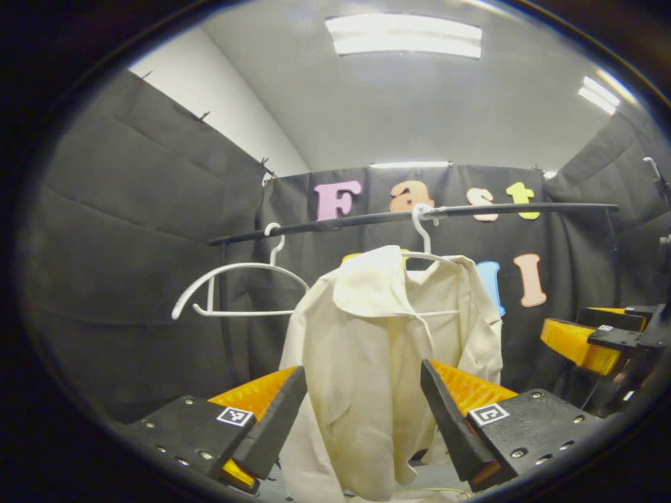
Operator: camera to the spot at pixel (448,175) distance pls
Robot: About 1.098 m.
Operator: Find a cream shirt and give the pixel. Not visible? Then just say "None".
Robot: (369,314)
